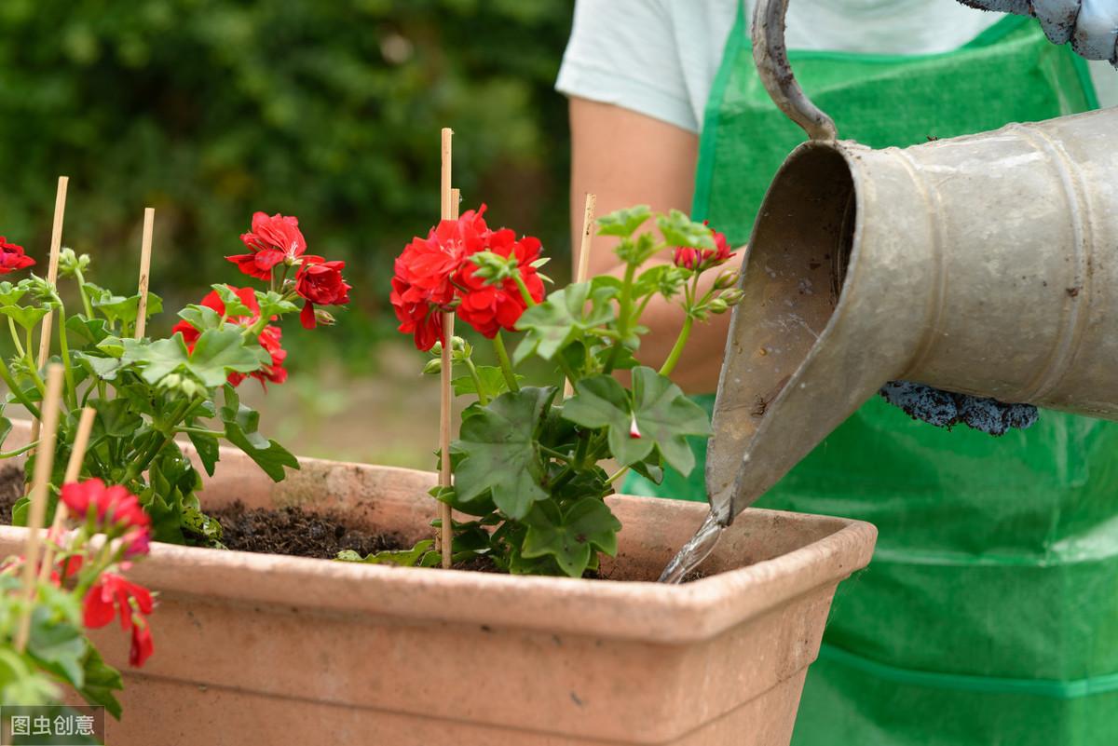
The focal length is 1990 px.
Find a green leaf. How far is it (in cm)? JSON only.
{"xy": [647, 413], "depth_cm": 112.8}
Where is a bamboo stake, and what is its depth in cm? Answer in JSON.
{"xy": [445, 372], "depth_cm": 119.6}
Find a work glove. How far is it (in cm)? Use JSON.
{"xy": [957, 408], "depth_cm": 121.2}
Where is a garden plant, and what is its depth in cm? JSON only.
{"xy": [546, 427], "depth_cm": 119.1}
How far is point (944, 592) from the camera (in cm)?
163.4
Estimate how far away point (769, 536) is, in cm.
124.6
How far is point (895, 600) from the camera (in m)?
1.646
